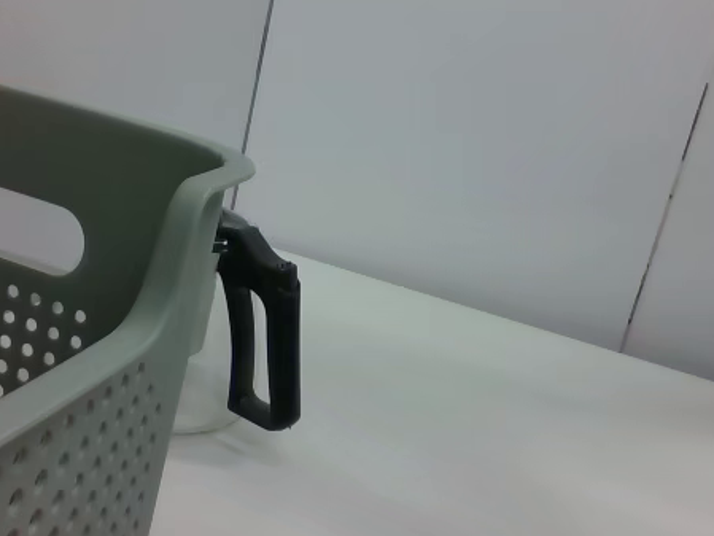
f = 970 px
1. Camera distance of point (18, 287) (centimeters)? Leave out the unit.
35.2
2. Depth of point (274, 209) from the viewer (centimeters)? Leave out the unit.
93.5
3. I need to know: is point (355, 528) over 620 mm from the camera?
No.
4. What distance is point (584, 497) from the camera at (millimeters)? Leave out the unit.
576
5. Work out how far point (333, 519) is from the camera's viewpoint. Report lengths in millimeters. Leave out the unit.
484
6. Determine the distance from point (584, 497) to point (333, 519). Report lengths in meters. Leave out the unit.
0.171
